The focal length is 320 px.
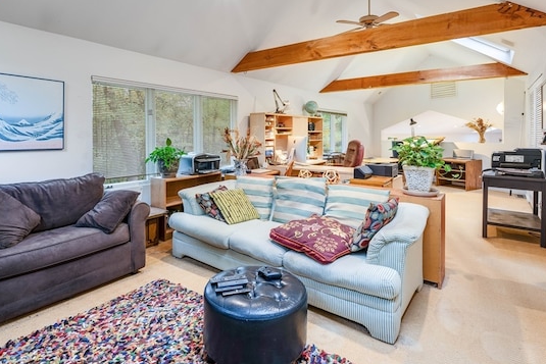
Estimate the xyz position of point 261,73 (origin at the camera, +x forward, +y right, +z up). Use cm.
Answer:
(569, -21, 194)

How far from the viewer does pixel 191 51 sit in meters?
4.33

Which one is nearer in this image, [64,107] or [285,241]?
[285,241]

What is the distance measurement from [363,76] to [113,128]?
5.77m

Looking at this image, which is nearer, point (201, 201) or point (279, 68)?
point (201, 201)

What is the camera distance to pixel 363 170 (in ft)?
11.0

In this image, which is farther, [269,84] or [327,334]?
[269,84]

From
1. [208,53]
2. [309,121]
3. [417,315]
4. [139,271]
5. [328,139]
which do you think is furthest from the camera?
[328,139]

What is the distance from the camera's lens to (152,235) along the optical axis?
3838mm

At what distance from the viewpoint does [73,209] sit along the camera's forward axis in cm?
296

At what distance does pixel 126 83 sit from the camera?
12.5ft

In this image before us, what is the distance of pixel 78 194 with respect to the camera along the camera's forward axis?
3.02 meters

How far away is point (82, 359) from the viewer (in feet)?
6.00

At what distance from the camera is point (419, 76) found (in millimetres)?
6430

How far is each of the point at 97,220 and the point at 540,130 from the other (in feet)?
18.3

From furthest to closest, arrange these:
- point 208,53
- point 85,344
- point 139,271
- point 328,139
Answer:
point 328,139 → point 208,53 → point 139,271 → point 85,344

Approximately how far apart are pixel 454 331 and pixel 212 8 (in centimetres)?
404

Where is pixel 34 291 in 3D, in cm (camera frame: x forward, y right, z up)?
(231, -174, -80)

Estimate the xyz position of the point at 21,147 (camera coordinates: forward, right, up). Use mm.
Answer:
(2984, -2398, 332)

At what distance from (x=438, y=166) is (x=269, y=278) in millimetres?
1681

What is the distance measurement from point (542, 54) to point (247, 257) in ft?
13.9

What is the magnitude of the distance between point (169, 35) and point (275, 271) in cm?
331

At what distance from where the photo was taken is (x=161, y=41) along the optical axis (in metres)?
3.91
